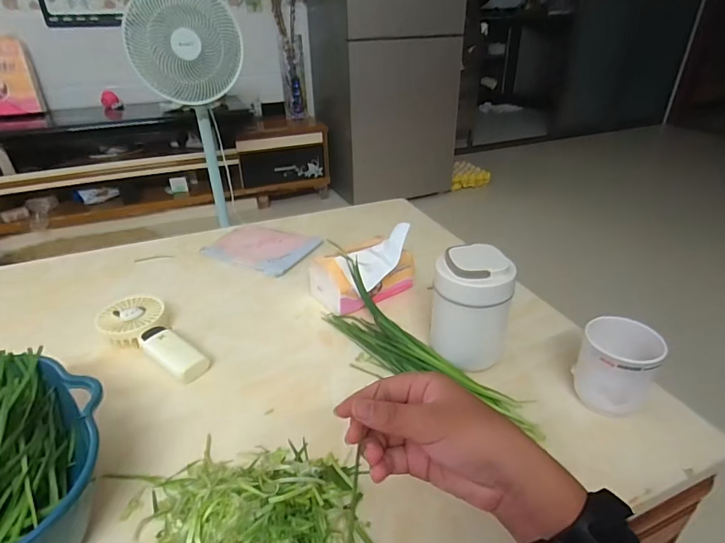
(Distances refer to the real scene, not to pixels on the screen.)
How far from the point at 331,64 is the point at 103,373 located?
1.822 meters

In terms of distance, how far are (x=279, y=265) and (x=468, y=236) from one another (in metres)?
1.437

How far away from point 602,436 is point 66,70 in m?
2.160

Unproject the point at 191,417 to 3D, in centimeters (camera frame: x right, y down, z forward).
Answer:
(-18.5, 15.9, 47.9)

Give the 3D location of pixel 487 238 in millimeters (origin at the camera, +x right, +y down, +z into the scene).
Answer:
(572, -153, 2024)

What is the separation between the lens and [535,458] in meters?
0.274

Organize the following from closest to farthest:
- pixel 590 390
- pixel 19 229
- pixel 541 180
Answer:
pixel 590 390 < pixel 19 229 < pixel 541 180

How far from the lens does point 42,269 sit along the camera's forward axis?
0.733 meters

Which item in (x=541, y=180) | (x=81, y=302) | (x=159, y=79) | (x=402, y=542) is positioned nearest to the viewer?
(x=402, y=542)

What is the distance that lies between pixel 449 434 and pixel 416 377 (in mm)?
52

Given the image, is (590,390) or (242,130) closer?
(590,390)

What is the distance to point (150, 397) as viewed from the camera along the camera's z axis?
19.77 inches

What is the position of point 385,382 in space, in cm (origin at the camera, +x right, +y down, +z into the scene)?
(1.7, 8.2, 32.6)

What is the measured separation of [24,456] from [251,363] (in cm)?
23.3

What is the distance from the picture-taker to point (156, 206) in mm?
1871

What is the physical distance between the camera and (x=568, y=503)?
0.266 metres

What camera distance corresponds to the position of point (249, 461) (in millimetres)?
434

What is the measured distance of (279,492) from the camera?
1.232ft

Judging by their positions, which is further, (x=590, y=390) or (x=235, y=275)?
(x=235, y=275)

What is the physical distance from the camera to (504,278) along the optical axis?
0.487m

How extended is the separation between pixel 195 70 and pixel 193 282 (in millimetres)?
910

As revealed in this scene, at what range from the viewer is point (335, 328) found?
0.603m

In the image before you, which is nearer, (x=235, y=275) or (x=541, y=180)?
(x=235, y=275)
